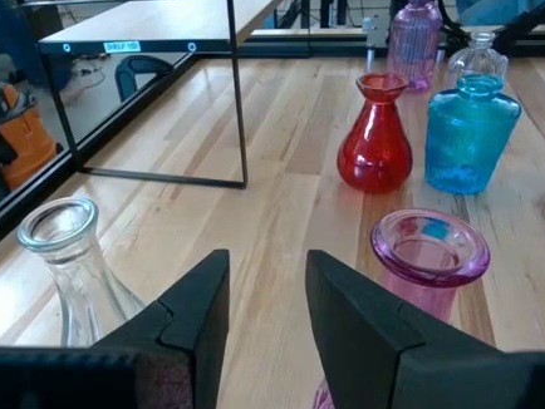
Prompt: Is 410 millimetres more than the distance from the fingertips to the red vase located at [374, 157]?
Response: yes

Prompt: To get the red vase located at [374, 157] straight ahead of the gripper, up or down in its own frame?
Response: Down.

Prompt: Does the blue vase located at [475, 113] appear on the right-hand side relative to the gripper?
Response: yes

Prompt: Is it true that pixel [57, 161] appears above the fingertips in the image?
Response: Yes.

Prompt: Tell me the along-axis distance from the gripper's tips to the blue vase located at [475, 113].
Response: 9.4 inches forward.

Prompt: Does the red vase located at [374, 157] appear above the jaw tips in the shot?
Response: Yes.

